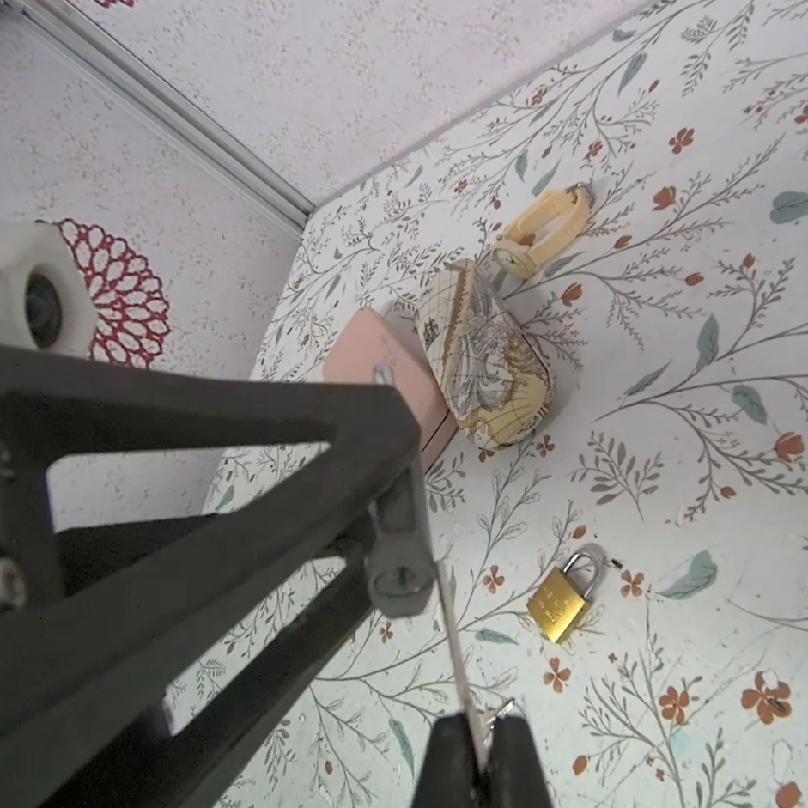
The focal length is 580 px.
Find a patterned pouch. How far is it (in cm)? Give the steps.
Location: (485, 359)
Endpoints: (438, 381), (520, 328)
Apparent span = √((520 − 438)² + (381 − 328)²) = 98 px
True span ≈ 5.9 cm
Distance from the camera = focal length × true span / apparent span = 580 × 5.9 / 98 = 34.9 cm
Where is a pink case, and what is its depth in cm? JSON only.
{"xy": [371, 344], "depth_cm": 44.0}
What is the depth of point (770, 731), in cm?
20.9
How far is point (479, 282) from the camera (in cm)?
38.4
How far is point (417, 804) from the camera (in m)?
0.074
